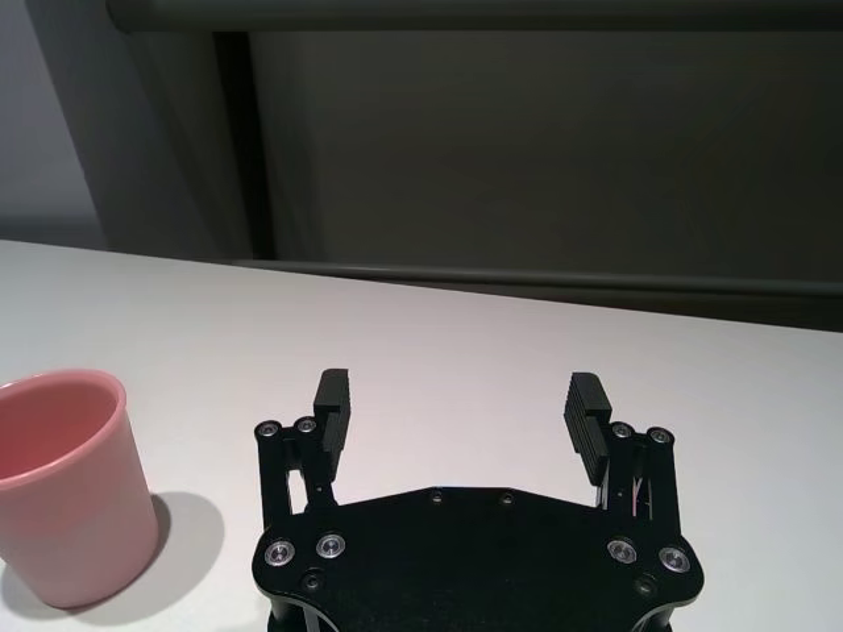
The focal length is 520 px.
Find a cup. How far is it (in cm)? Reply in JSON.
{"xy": [77, 514], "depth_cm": 19.7}
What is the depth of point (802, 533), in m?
0.25
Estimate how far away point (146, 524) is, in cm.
23.6
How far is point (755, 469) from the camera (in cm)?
28.9
